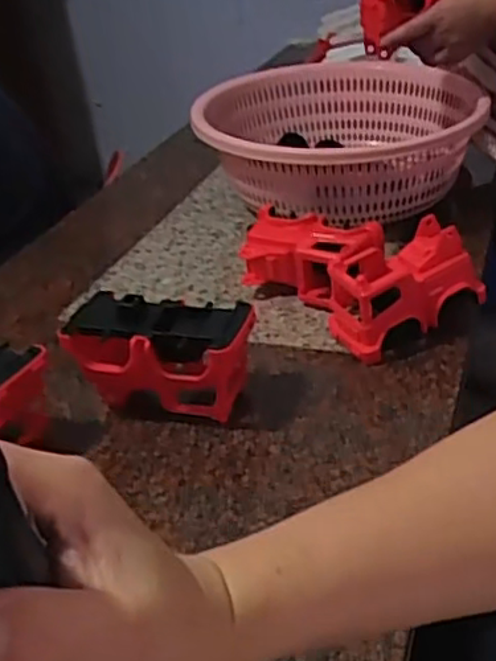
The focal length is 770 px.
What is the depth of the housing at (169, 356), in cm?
66.9
